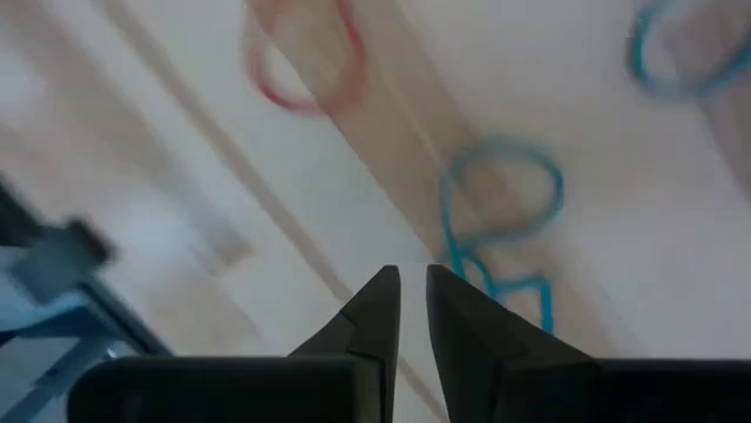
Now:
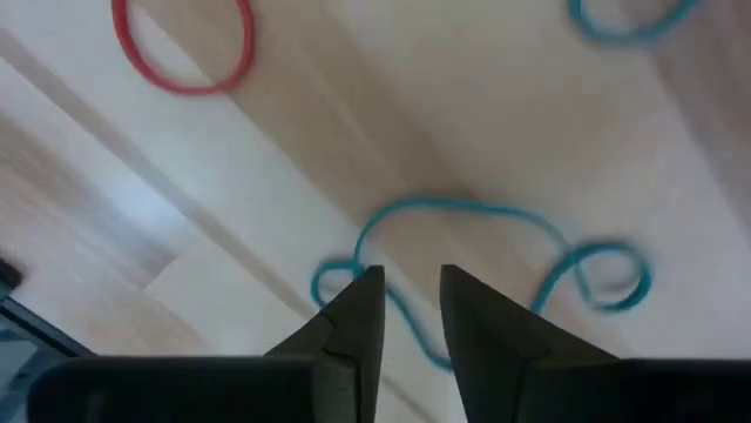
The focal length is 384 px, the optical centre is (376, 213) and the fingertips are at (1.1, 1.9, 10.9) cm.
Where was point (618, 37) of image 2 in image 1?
[670, 89]
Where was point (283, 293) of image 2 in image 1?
[342, 294]
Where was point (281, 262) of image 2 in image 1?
[345, 264]
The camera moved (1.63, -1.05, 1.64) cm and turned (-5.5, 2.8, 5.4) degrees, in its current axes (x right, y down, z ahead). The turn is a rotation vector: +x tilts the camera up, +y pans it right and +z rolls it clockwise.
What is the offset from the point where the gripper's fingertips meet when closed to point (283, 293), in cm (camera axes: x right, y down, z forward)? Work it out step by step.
In image 1: (342, 294)
Lens distortion: small
Without the rotation = (342, 294) rotated by (5.5, -2.8, -5.4) degrees = (330, 260)
Parallax in x = 330 - 283 = 47 px
Pixels from centre = 330 - 376 = -46 px
Depth = (focal length * move right - pixels from centre * move ahead) / parallax = (384 * 1.63 - (-46) * 1.64) / 47 = (625.92 - (-75.44)) / 47 = 701.36 / 47 = 14.9 cm
Right of the camera = (x - centre x) * depth / focal length = (283 - 376) * 14.9 / 384 = -3.6 cm
Down from the camera = (y - centre y) * depth / focal length = (293 - 213) * 14.9 / 384 = 3.1 cm
Offset = (right, down, depth) - fingertips = (-3.6, 3.1, 14.9) - (1.1, 1.9, 10.9) = (-4.7, 1.2, 4.0) cm
If I closed now, would that point be between the fingertips? no
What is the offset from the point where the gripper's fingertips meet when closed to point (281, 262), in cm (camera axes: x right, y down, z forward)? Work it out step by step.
In image 1: (345, 264)
Lens distortion: small
Without the rotation = (345, 264) rotated by (5.5, -2.8, -5.4) degrees = (330, 231)
Parallax in x = 330 - 281 = 49 px
Pixels from centre = 330 - 376 = -46 px
Depth = (focal length * move right - pixels from centre * move ahead) / parallax = (384 * 1.63 - (-46) * 1.64) / 49 = (625.92 - (-75.44)) / 49 = 701.36 / 49 = 14.3 cm
Right of the camera = (x - centre x) * depth / focal length = (281 - 376) * 14.3 / 384 = -3.5 cm
Down from the camera = (y - centre y) * depth / focal length = (262 - 213) * 14.3 / 384 = 1.8 cm
Offset = (right, down, depth) - fingertips = (-3.5, 1.8, 14.3) - (1.1, 1.9, 10.9) = (-4.6, -0.1, 3.4) cm
If I closed now, would that point be between the fingertips? no
